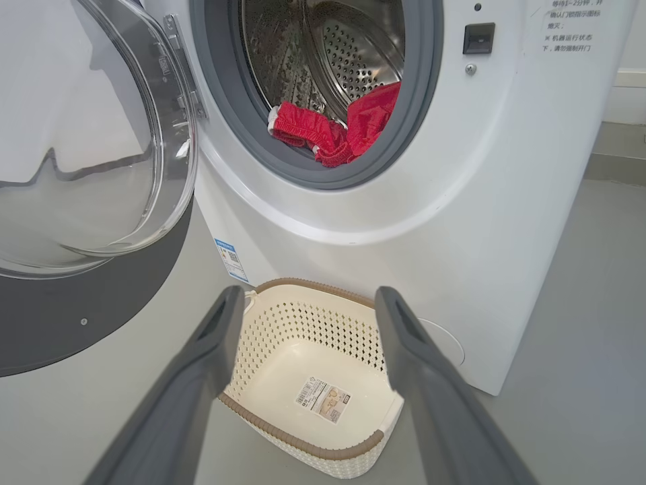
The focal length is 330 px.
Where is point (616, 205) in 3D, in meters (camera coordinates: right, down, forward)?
(0.657, -0.083, 0.764)

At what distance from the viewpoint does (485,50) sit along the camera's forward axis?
0.832 feet

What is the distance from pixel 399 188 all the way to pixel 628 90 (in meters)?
0.849

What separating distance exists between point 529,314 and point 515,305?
0.016 metres

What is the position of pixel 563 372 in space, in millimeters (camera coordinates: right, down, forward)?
(345, 187, 487)

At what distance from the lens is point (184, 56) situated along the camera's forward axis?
431mm

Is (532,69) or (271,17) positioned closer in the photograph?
(532,69)

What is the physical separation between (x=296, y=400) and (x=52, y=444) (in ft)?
1.315

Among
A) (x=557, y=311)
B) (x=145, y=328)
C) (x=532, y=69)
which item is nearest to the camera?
(x=532, y=69)

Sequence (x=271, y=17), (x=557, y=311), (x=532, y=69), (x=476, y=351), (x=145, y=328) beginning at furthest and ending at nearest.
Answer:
(x=145, y=328), (x=557, y=311), (x=271, y=17), (x=476, y=351), (x=532, y=69)

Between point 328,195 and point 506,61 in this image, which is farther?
point 328,195

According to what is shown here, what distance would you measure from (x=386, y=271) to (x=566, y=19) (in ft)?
0.969

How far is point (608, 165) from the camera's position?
2.630 ft

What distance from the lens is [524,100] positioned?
0.247 meters

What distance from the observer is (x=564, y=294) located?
595mm

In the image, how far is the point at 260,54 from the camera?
1.586ft

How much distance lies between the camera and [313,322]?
0.554 metres

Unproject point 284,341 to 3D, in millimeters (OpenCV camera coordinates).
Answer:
(-67, 177, 578)

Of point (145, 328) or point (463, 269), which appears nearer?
point (463, 269)

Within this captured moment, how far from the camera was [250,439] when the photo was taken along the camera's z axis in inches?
18.18

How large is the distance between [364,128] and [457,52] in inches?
6.82

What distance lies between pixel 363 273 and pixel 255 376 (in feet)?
0.838

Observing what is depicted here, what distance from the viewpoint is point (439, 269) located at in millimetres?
383
